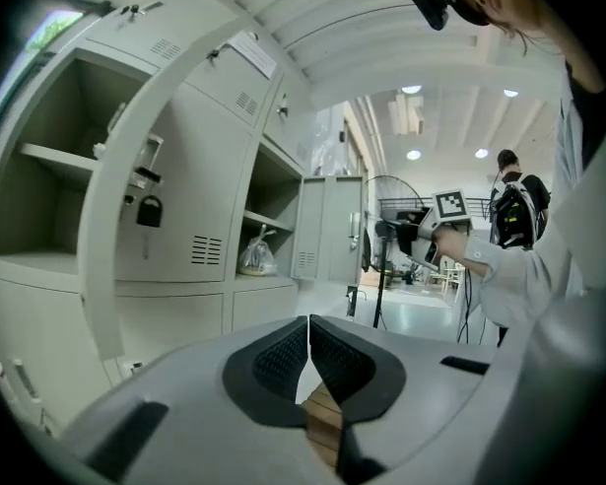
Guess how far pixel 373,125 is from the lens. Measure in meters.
It's 3.47 m away.

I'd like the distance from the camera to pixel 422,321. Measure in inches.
Roughly 68 in from the viewpoint.

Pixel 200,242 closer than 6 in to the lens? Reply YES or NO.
NO

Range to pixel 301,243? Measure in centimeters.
Close to 59 cm.

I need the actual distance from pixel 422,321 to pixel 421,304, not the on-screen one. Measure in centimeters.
Somewhere around 82 cm.

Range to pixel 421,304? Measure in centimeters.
Roughly 234 cm from the viewpoint.

